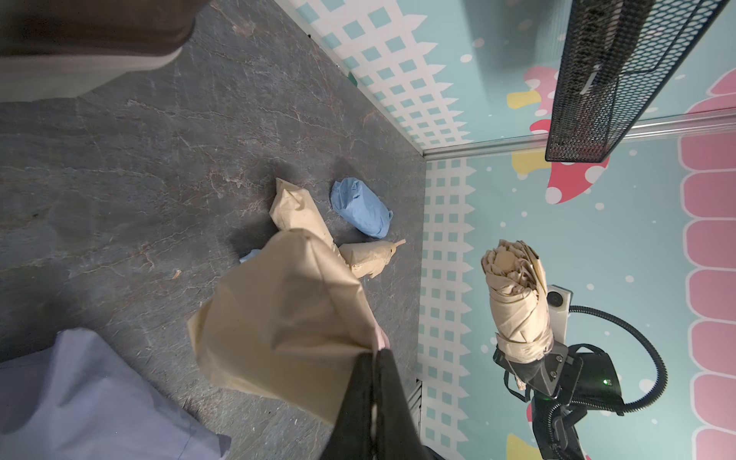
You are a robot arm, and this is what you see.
[INFO] point 444,208 range from camera: 34.7 in.
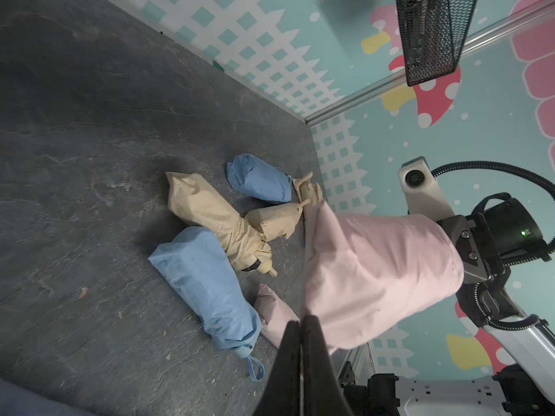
[INFO] point 141,90 range from camera: 12.7 in.
